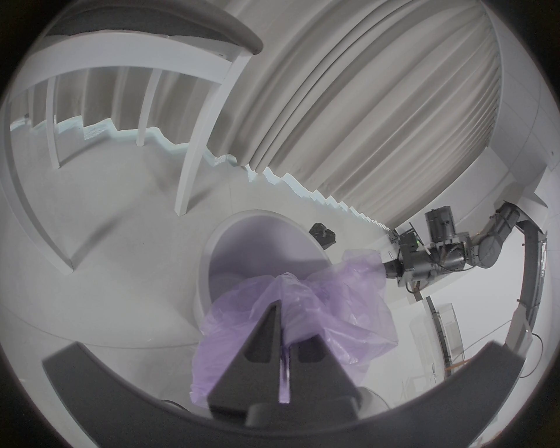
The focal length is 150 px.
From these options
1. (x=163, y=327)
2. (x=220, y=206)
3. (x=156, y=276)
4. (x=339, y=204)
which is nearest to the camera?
(x=163, y=327)

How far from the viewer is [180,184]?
0.321 metres

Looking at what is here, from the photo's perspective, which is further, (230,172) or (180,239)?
(230,172)

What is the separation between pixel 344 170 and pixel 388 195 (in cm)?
88.8

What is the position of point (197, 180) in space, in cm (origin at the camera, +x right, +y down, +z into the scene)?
(-30.9, -16.8, 51.2)

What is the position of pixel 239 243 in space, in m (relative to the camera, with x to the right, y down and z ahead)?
(-0.074, 0.034, 0.268)

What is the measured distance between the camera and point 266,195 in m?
0.719

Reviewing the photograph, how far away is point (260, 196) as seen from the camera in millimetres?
685

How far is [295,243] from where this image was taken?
28.8cm

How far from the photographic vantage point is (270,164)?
82.1 centimetres

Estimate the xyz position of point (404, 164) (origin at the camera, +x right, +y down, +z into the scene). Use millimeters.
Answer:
(1125, -549, 1065)

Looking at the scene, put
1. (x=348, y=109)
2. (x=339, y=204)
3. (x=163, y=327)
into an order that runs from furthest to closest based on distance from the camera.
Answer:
(x=339, y=204)
(x=348, y=109)
(x=163, y=327)

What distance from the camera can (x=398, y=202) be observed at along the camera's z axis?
1654 mm

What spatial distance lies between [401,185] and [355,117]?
1.106 meters

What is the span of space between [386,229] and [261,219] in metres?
2.942

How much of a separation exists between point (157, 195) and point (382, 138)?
3.833 feet

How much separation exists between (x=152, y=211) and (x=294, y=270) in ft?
1.327

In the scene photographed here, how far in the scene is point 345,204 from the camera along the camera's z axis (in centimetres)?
142.3

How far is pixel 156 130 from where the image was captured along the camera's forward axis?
1.607ft

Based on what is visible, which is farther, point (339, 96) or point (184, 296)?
point (339, 96)

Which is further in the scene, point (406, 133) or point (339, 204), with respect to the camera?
point (339, 204)

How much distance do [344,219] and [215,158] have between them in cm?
104.8

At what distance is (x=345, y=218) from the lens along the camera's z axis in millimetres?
1243
